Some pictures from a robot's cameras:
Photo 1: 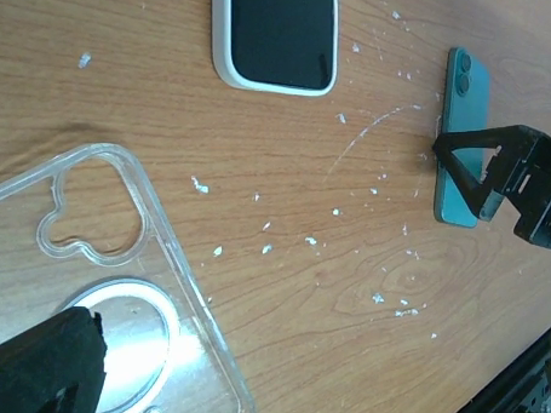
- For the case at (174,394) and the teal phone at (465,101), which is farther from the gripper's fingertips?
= teal phone
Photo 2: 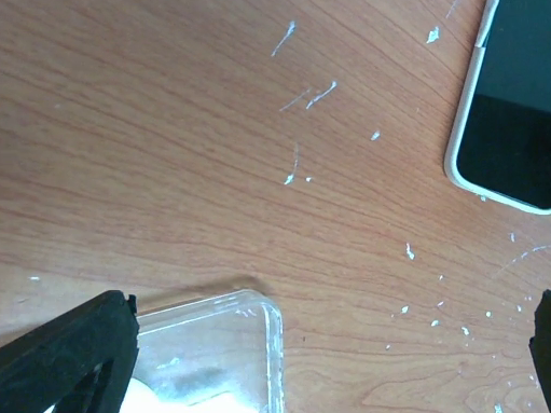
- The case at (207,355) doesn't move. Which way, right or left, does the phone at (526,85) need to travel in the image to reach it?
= left
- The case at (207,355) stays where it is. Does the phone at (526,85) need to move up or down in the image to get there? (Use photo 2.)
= down
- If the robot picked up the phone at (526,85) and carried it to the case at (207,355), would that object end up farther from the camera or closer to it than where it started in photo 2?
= closer
